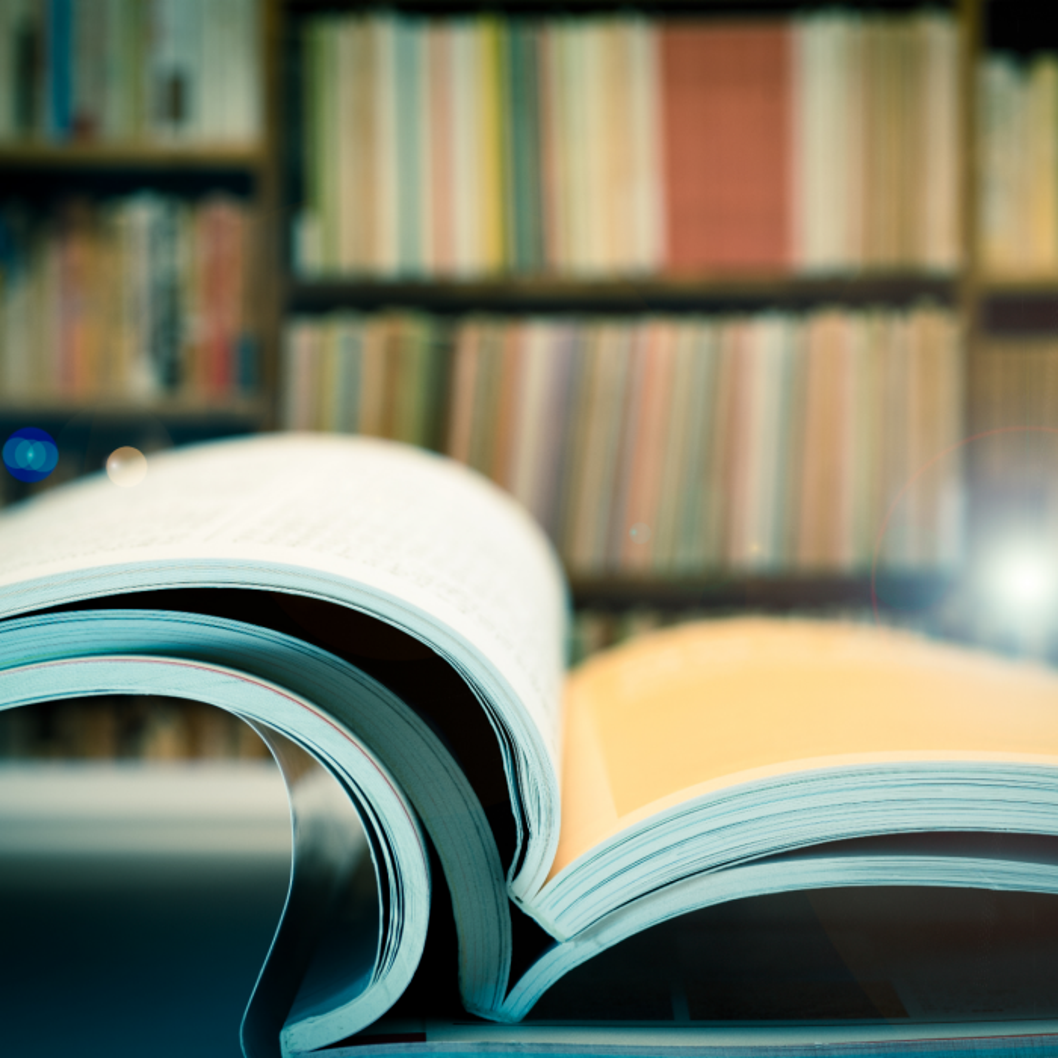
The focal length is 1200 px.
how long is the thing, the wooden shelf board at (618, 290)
About 23.6 inches
